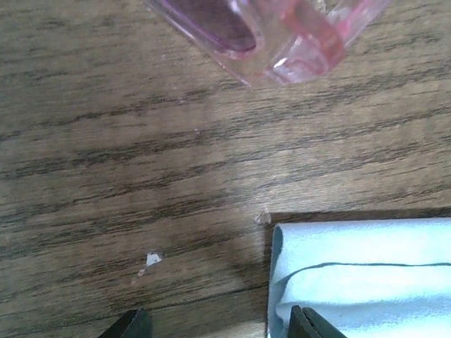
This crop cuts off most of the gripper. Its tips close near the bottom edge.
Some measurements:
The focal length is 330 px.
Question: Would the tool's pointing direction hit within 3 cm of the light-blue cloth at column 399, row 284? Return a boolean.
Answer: false

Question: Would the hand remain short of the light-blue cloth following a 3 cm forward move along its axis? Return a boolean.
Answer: false

